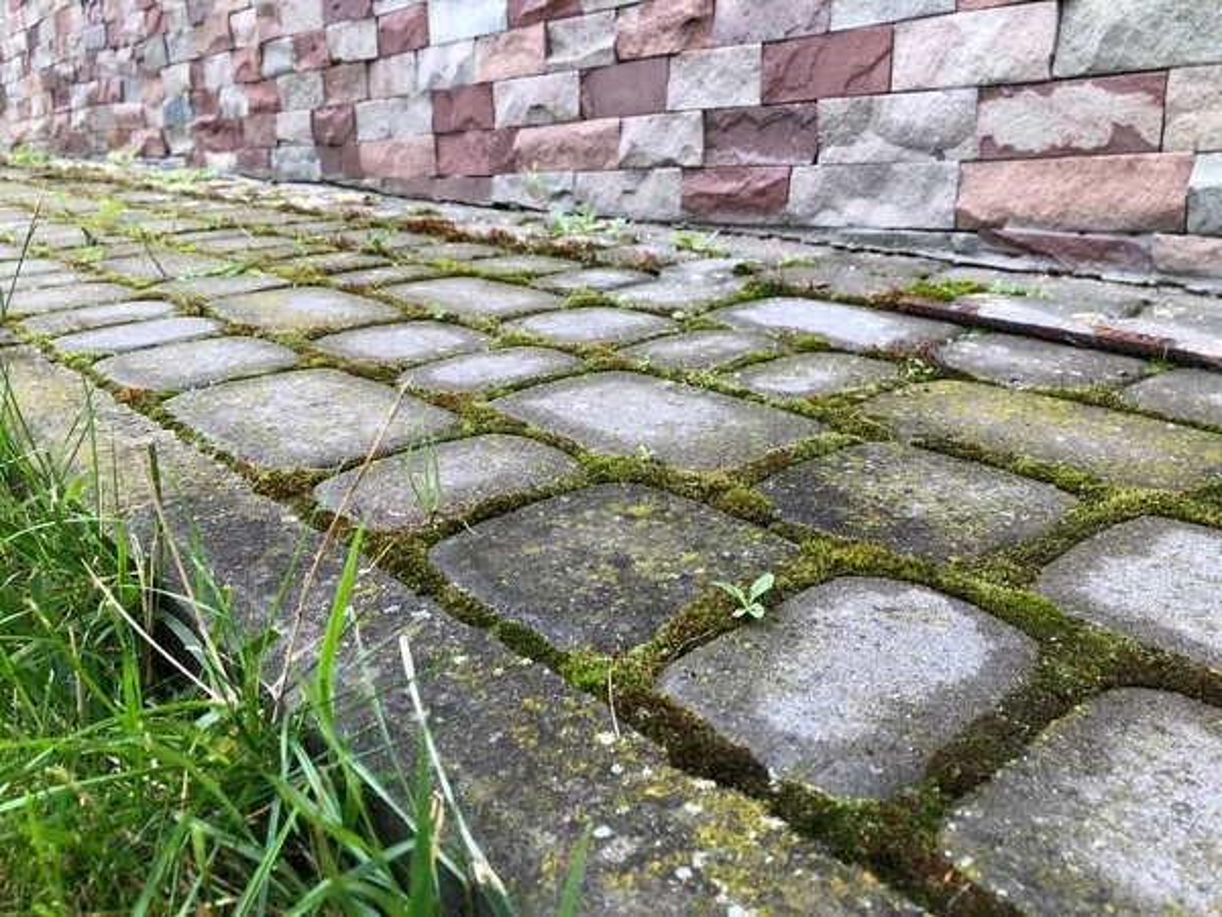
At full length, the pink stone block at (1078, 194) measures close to 0.17 m.
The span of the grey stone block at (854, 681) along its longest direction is 0.13 m.
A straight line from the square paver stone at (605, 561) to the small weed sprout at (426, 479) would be 0.09 m long.
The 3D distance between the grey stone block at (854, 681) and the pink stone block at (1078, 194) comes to 0.75 m.
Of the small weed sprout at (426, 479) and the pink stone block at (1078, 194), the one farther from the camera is the pink stone block.
